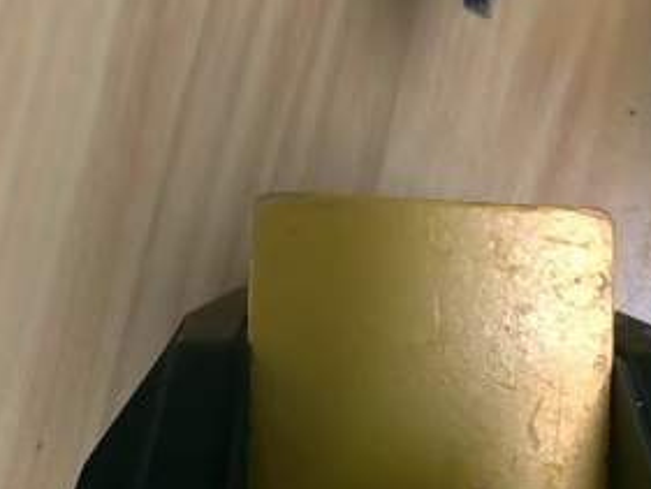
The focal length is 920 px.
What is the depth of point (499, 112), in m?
0.242
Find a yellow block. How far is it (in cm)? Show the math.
Pixel: (427, 378)
Endpoints: (251, 373), (607, 383)
Span in the image = √((607 − 251)² + (383 − 373)²) = 356 px
True span ≈ 3.9 cm
Distance = focal length × true span / span in the image = 920 × 3.9 / 356 = 10.1 cm
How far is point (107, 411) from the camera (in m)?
0.239
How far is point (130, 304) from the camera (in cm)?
24.3
